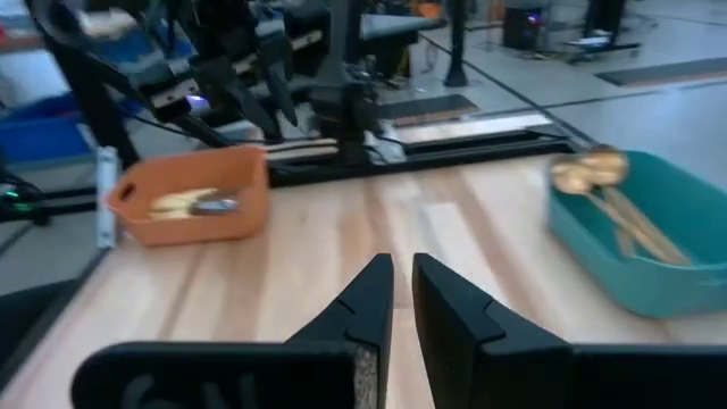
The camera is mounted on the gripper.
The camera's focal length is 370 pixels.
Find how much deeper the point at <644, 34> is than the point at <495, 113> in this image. 123.9 cm
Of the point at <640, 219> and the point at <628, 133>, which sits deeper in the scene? the point at <628, 133>
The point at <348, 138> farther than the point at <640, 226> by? 19.4 cm
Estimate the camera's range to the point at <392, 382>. 32.1 cm
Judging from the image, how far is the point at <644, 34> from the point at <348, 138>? 516.5 cm
